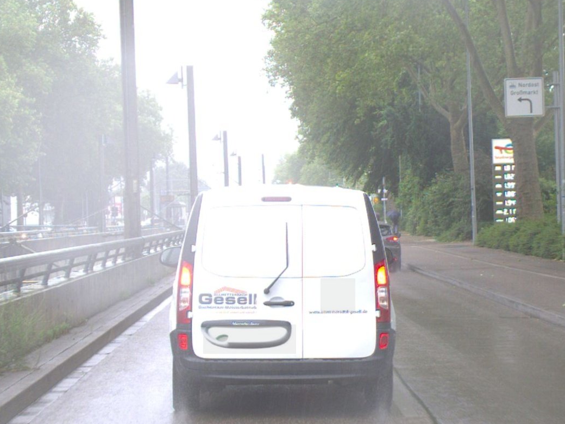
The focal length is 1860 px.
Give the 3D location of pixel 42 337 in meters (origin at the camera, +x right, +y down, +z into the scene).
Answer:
(-2.19, 1.13, 16.97)

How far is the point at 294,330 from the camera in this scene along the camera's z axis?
1363cm

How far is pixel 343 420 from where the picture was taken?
13.7 m

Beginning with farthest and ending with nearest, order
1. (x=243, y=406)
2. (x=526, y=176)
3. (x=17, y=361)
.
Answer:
(x=526, y=176)
(x=17, y=361)
(x=243, y=406)

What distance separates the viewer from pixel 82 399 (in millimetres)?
16085

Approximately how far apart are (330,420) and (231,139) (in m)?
2.18

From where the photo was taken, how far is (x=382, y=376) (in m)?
13.5

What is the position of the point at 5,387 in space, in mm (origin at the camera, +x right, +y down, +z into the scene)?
(-2337, 1471, 15673)

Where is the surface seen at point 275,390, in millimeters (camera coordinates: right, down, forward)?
(-48, 1287, 13529)

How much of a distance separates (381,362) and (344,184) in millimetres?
1327

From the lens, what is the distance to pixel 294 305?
1362 centimetres

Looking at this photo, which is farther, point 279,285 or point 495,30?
point 495,30

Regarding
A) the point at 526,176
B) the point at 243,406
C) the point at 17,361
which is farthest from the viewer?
the point at 526,176

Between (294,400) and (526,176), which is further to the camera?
(526,176)

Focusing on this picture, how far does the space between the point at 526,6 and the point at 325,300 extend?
216 ft

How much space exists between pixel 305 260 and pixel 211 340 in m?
0.89

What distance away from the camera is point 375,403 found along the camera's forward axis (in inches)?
556

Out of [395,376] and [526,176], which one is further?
[526,176]

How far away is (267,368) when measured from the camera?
13600 mm

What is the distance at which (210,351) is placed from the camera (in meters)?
13.6

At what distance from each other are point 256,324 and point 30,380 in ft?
11.2

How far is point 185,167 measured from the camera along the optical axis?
44.5 feet

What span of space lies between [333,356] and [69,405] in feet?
8.91
